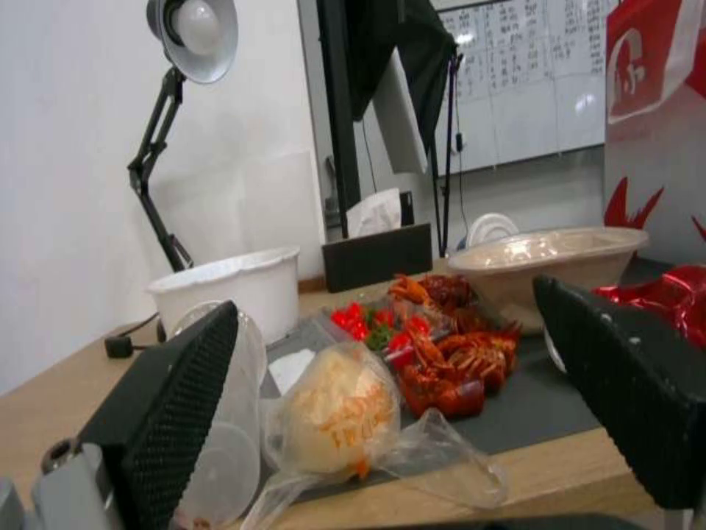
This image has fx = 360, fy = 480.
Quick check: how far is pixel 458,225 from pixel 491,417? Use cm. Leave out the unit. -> 294.6
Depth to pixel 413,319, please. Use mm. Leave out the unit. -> 382
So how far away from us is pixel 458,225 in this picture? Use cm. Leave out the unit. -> 308.3
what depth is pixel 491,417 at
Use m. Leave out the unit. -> 0.266
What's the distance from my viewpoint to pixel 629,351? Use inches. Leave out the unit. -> 3.1
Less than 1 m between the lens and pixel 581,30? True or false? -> false
